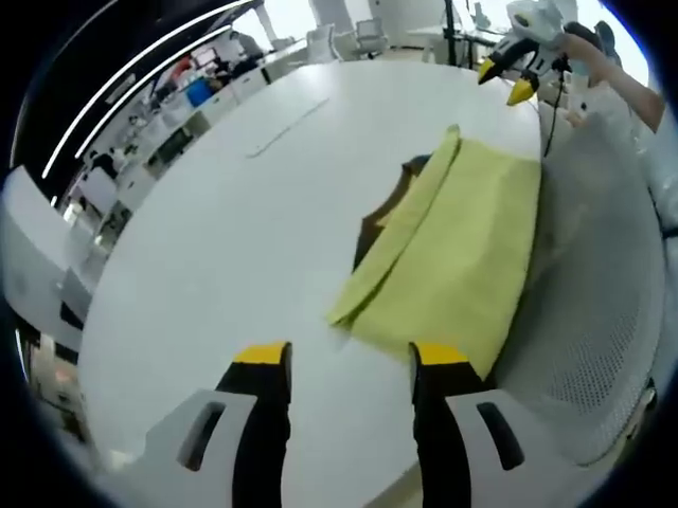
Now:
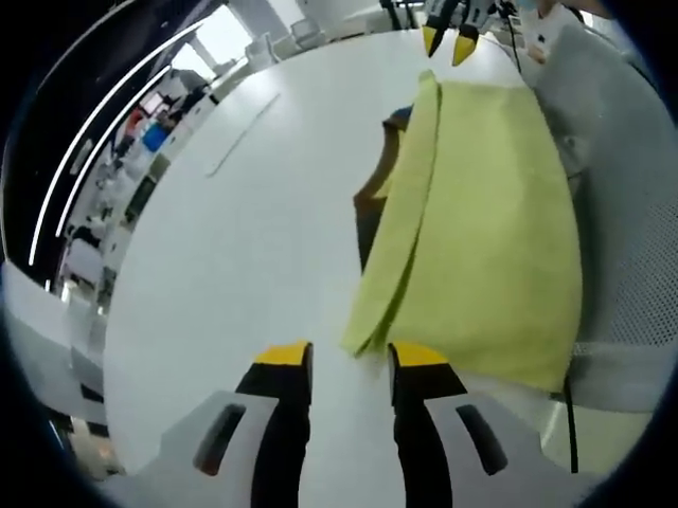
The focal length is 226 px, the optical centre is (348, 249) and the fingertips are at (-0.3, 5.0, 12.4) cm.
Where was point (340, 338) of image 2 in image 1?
[327, 312]
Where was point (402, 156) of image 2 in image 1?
[406, 197]
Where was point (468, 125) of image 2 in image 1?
[470, 185]
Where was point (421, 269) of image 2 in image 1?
[392, 283]
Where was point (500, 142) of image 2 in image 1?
[486, 208]
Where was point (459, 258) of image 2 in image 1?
[419, 284]
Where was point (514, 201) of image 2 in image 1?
[475, 258]
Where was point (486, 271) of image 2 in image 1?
[437, 300]
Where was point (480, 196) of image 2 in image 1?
[451, 246]
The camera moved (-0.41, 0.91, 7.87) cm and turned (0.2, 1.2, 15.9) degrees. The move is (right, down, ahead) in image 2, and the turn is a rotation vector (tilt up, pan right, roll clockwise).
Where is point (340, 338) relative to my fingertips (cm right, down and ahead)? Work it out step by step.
Match in image 1: (327, 312)
Lens distortion: too large to triangulate
Estimated depth ≈ 16.8 cm
Right of the camera ≈ -0.6 cm
Down from the camera ≈ 7.0 cm
From the fingertips = (right, down, depth) - fingertips = (-0.6, 7.0, 16.8) - (-0.3, 5.0, 12.4) = (-0.3, 2.0, 4.4) cm
Would closing now pinch that exact spot? no
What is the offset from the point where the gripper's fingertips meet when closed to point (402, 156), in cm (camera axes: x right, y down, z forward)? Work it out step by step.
Match in image 1: (406, 197)
Lens distortion: too large to triangulate
Estimated depth ≈ 20.9 cm
Right of the camera ≈ 5.4 cm
Down from the camera ≈ -9.5 cm
From the fingertips = (right, down, depth) - fingertips = (5.4, -9.5, 20.9) - (-0.3, 5.0, 12.4) = (5.7, -14.5, 8.5) cm
Would closing now pinch that exact spot? no
